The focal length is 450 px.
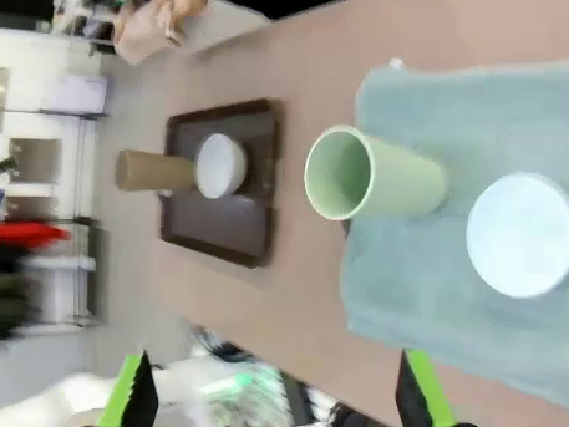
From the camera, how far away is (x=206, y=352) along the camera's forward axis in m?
1.082

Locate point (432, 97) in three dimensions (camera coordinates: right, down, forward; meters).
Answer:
(0.177, -0.140, 0.512)

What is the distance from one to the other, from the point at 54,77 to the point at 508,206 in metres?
4.150

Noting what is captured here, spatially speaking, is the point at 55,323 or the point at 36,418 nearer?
the point at 36,418

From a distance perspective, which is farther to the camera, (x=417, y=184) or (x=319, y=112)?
(x=319, y=112)

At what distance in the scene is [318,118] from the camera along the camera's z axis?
67.6cm

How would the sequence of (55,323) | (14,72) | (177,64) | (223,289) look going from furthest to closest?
(55,323)
(14,72)
(177,64)
(223,289)

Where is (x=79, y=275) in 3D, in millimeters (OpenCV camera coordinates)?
(-1947, 571, 3958)

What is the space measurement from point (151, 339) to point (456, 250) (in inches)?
111.74

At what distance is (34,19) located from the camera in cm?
345.7

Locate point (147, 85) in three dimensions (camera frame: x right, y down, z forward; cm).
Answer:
(-101.1, -96.7, 318.2)

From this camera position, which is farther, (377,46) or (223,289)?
(223,289)

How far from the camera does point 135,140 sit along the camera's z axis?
129.27 inches

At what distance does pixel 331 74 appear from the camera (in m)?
0.655

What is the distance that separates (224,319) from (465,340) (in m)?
0.497

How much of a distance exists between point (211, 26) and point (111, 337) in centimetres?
262.0

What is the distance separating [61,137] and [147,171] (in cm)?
344.3

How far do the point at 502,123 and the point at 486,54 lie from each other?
0.288 feet

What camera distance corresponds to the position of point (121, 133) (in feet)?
11.510

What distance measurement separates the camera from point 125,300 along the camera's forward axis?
331.9 centimetres

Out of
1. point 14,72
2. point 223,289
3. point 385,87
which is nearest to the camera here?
point 385,87

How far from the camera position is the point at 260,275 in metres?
0.769

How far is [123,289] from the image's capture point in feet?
10.900
